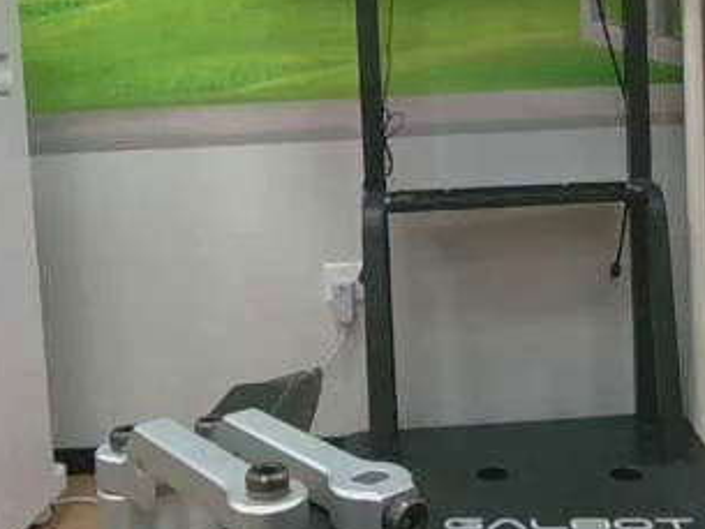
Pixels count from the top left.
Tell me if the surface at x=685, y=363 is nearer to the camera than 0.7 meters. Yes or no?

no

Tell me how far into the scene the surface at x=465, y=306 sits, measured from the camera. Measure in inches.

75.0

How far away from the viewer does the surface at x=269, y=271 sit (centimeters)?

194.9

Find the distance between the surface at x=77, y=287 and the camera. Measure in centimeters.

200.7

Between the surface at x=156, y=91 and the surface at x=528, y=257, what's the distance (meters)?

0.838

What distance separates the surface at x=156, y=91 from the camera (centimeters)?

190.9

